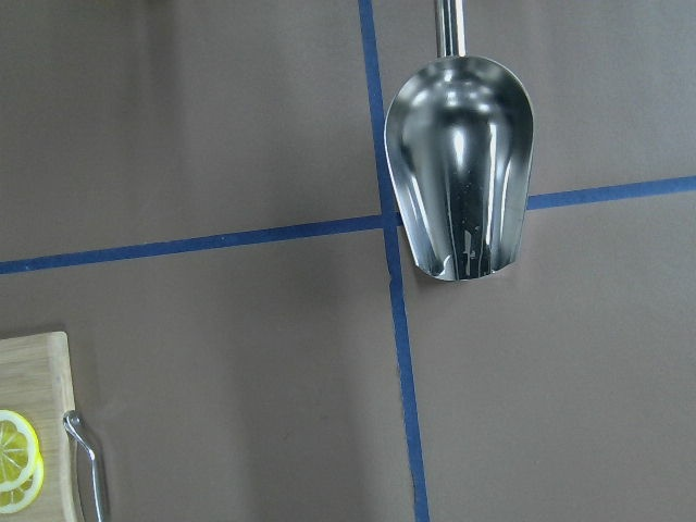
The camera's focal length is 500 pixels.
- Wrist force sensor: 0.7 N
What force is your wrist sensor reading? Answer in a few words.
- It reads 0.7 N
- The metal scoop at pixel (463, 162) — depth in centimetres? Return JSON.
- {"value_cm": 33.1}
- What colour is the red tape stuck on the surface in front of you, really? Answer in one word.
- Blue
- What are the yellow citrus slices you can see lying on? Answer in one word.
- Board
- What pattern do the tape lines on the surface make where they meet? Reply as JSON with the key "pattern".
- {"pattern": "cross"}
